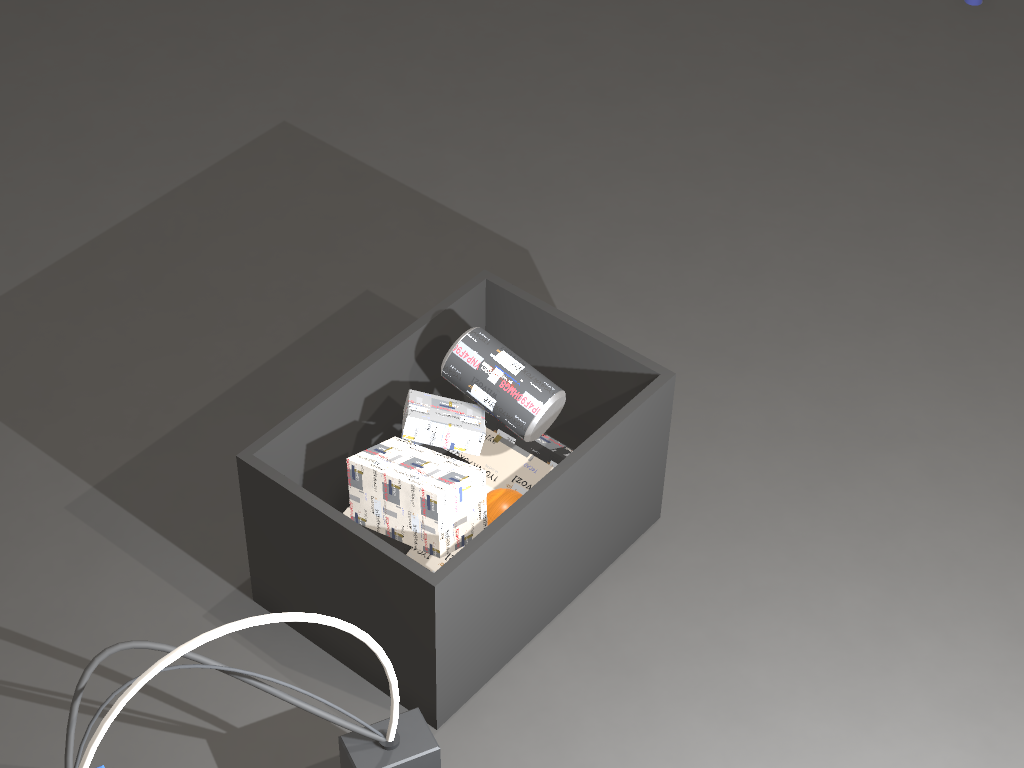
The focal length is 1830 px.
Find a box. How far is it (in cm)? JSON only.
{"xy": [417, 496], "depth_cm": 175.8}
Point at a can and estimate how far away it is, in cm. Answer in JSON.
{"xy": [503, 384], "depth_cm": 187.7}
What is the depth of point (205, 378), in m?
2.198
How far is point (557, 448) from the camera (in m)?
1.993
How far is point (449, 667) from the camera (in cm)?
178.5
